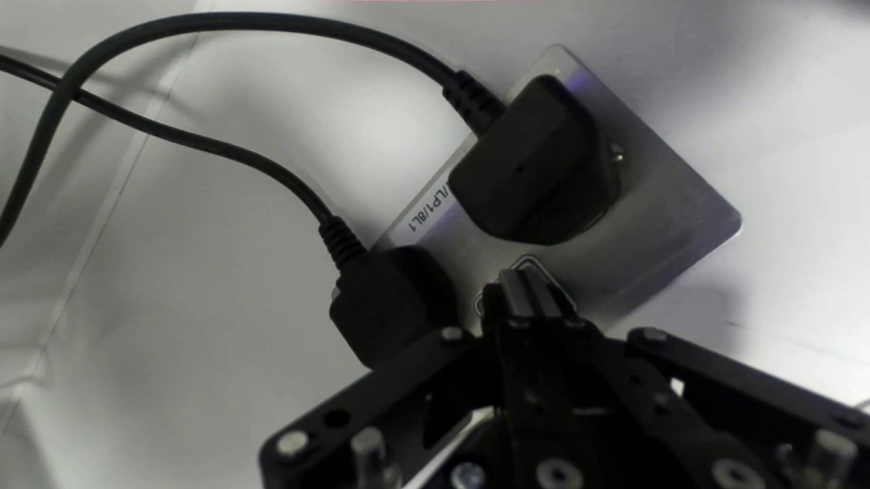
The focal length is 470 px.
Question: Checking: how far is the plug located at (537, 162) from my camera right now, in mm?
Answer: The depth is 142 mm.

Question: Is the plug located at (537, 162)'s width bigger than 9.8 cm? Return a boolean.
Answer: False

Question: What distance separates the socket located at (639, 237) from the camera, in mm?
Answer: Maybe 154 mm.

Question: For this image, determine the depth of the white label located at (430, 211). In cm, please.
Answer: Estimated at 19.2 cm.

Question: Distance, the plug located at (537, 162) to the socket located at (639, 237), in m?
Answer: Estimated: 0.045 m.

